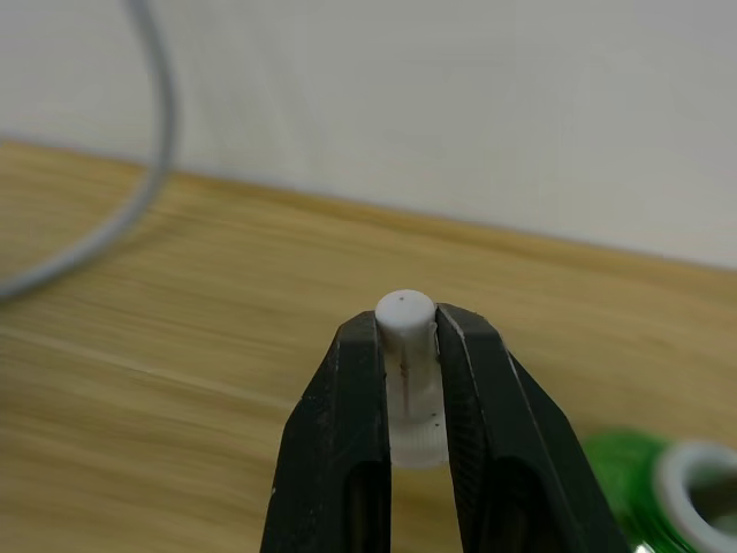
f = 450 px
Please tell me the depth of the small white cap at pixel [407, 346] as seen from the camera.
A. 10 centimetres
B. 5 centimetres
A
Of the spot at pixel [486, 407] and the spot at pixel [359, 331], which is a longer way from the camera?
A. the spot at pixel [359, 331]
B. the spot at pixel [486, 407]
A
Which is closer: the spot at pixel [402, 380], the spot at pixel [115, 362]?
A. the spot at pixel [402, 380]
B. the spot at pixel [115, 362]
A
